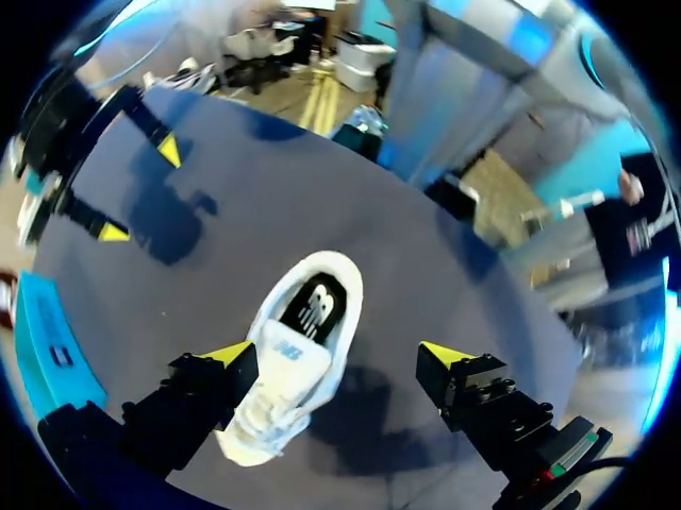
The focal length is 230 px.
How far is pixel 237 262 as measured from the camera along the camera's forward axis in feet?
0.948

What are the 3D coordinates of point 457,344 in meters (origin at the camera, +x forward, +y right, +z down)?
(0.296, 0.183, 0.130)

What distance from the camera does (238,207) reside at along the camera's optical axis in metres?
0.311

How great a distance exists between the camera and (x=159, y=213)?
291 millimetres

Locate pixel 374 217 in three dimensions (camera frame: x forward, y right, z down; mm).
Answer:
(335, 54, -66)

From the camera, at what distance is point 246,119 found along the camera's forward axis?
1.198 feet

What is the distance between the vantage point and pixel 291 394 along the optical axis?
0.177 meters

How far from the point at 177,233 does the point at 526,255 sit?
1.334m

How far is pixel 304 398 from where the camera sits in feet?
0.587

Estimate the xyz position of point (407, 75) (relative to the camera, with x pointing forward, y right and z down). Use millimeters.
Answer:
(437, 186, -503)

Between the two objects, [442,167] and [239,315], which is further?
[442,167]

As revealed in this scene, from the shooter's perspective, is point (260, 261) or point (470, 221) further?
point (470, 221)

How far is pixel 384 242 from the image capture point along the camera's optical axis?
12.78 inches

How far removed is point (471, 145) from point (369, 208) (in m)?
0.477

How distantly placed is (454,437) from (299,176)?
50.7cm

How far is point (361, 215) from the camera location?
0.333 m

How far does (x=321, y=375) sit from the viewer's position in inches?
7.24

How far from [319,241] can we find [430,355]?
241mm

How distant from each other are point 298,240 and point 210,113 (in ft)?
1.274

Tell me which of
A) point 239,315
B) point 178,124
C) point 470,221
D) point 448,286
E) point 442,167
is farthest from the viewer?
point 470,221

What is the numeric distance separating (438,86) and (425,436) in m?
0.700

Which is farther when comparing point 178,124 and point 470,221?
point 470,221

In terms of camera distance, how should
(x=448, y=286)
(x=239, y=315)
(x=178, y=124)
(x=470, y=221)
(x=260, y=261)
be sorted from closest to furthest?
(x=239, y=315)
(x=260, y=261)
(x=448, y=286)
(x=178, y=124)
(x=470, y=221)
